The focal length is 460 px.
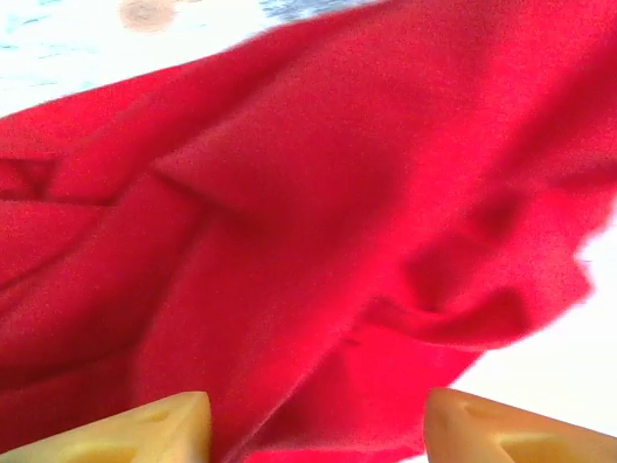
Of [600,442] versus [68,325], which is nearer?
[600,442]

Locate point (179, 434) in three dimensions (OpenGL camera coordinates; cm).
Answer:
(-2.2, -3.4, -7.4)

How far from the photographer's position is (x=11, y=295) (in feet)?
0.65

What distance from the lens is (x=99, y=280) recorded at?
0.624 feet

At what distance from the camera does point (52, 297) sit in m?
0.18

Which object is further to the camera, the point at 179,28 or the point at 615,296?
the point at 179,28

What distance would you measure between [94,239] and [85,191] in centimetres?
3.8

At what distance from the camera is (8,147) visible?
0.24 metres

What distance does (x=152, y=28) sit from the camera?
31.4 cm

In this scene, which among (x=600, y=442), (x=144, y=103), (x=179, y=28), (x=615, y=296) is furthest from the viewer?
(x=179, y=28)

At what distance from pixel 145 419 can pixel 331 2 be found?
1.113 feet

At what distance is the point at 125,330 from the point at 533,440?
0.545 ft

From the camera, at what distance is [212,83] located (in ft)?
0.76

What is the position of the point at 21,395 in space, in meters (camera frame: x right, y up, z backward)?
(-0.111, -0.063, -0.172)

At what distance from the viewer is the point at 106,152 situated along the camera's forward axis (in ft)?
0.75

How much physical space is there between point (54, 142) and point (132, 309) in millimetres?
122

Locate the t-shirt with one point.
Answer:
(340, 198)

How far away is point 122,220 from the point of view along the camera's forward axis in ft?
0.64
